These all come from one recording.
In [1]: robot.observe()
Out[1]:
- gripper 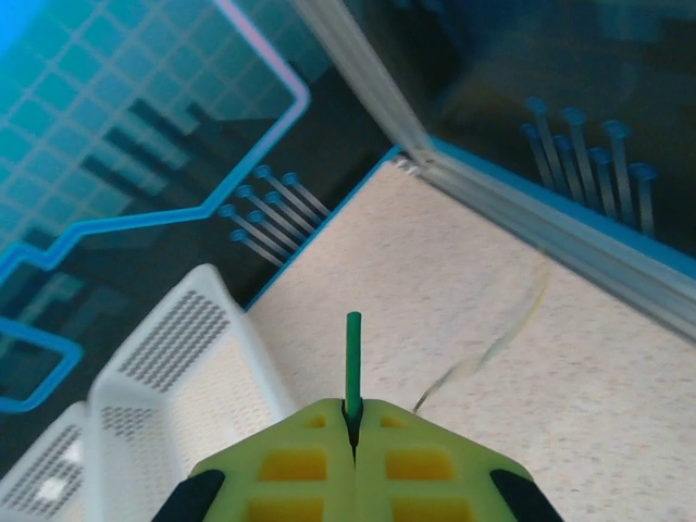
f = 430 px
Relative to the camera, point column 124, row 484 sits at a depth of 51.2 centimetres.
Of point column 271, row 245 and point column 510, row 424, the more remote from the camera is point column 271, row 245.
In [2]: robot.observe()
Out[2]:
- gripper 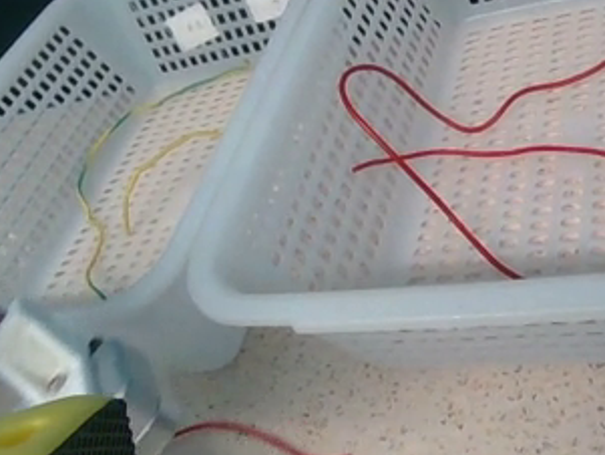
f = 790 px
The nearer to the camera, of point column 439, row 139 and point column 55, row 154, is point column 439, row 139.
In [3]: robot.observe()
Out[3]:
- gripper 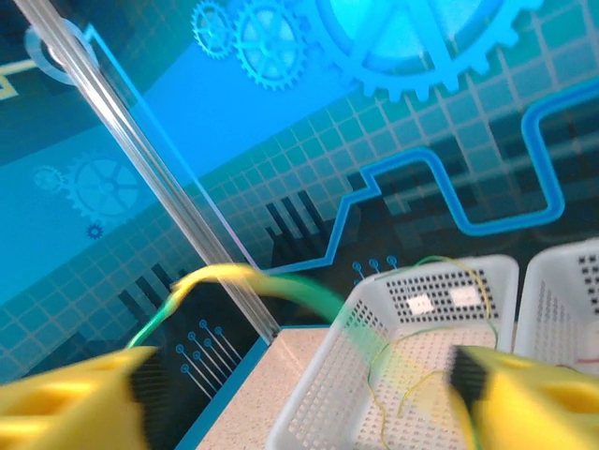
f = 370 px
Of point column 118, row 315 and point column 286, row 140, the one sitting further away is point column 118, row 315.
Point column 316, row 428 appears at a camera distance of 48.5 centimetres.
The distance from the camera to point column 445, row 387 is 49.5 centimetres.
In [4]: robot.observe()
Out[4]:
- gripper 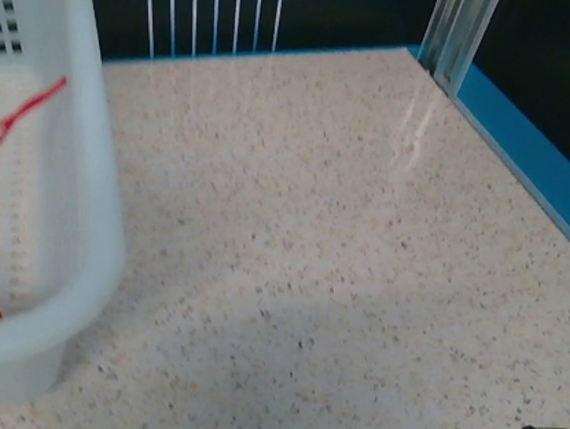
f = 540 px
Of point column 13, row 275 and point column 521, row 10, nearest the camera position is point column 13, row 275.
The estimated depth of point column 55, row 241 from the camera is 27.0 centimetres.
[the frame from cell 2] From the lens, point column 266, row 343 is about 44.0 centimetres away.
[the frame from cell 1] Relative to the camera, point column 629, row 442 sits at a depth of 32.1 centimetres.
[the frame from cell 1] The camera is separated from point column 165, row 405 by 64.6 centimetres.
